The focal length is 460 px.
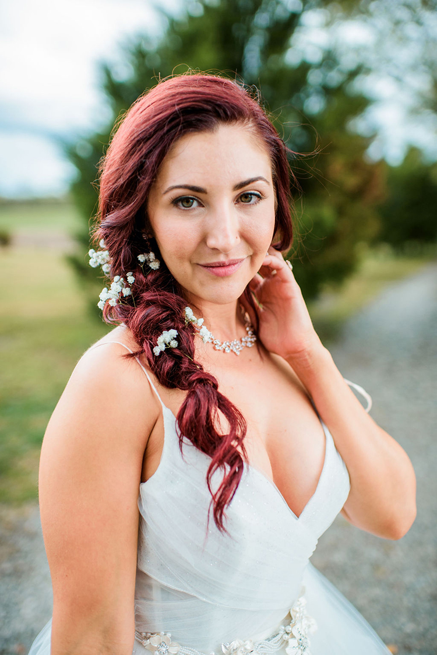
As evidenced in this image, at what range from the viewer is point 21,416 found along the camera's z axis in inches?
242

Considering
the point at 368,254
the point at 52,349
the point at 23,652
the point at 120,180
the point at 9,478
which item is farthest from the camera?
the point at 368,254

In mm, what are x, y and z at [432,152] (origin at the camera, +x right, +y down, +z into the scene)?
(8235, -6730, 17734)

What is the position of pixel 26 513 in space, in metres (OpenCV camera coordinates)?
(-1.74, 1.68, 4.16)

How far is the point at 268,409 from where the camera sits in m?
1.66

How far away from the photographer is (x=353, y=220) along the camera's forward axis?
955 cm

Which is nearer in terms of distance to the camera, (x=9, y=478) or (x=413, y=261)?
(x=9, y=478)

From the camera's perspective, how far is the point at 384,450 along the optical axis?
1802 mm

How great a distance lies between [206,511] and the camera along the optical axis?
1321 millimetres

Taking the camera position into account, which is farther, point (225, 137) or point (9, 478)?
point (9, 478)

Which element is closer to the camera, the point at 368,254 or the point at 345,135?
the point at 345,135

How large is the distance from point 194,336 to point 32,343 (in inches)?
352

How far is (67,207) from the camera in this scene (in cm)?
769

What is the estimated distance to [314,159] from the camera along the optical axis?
26.9ft

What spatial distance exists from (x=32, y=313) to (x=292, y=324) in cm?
1148

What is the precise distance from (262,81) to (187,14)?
1519 millimetres

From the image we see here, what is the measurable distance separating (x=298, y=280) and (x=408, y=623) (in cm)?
594

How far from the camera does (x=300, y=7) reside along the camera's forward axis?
7926 millimetres

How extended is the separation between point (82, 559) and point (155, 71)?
7310mm

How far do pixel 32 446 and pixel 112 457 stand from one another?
467 centimetres

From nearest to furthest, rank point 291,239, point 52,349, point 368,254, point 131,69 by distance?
point 291,239
point 131,69
point 52,349
point 368,254

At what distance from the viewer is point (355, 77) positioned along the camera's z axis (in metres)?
8.09

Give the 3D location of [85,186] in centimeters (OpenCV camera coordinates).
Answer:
(-213, -226, 739)
